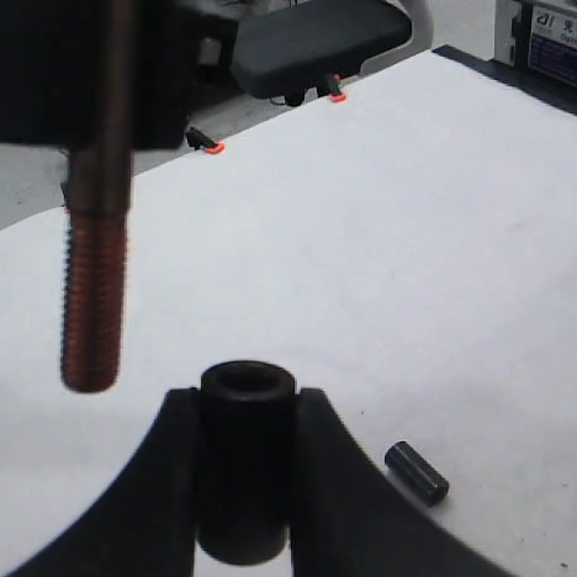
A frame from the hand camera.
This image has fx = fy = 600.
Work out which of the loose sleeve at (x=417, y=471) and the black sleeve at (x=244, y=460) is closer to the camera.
The black sleeve, by the look of it.
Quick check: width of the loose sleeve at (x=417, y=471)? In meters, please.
0.018 m wide.
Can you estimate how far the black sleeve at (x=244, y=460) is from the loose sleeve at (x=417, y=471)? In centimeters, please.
~26.2 cm
